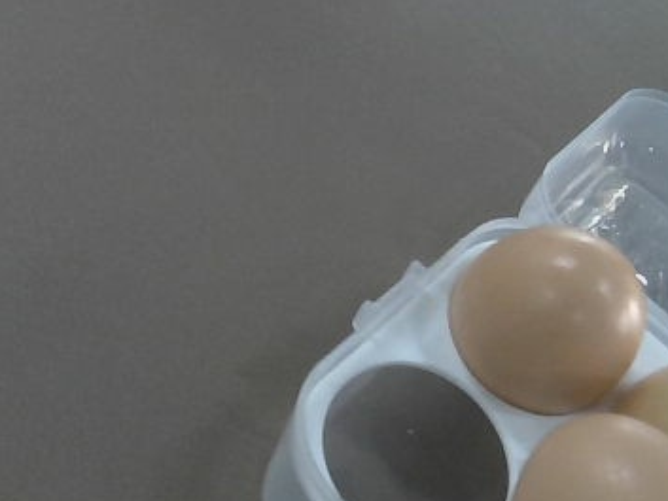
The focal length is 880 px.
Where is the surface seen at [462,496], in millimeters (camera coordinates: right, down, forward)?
(30, 58, 205)

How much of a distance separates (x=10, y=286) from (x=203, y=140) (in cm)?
7.2

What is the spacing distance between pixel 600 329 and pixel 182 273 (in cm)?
10.4

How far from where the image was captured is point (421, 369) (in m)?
0.19

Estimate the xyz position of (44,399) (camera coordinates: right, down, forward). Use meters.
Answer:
(-0.063, 0.033, 0.193)

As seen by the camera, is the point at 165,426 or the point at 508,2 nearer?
the point at 165,426

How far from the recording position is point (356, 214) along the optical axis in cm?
25.5

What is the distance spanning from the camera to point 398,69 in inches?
11.86

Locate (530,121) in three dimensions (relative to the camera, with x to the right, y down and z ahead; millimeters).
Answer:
(69, -45, 308)

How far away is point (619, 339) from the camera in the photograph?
0.18 metres

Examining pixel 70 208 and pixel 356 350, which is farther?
pixel 70 208

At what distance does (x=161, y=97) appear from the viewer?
0.26 m

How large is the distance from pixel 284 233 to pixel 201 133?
4.0cm

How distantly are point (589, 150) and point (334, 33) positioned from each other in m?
0.09

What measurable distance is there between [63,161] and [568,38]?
206 mm

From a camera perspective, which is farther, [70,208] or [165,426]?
[70,208]

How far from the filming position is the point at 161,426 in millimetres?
197

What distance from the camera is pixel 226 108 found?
0.26 metres

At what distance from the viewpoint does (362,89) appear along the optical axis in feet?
0.95

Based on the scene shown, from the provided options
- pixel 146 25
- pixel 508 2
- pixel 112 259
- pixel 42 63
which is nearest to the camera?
pixel 112 259

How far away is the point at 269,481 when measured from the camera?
189 millimetres

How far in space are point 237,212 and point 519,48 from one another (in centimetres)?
14.7

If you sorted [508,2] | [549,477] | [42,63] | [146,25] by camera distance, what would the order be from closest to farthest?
[549,477] → [42,63] → [146,25] → [508,2]
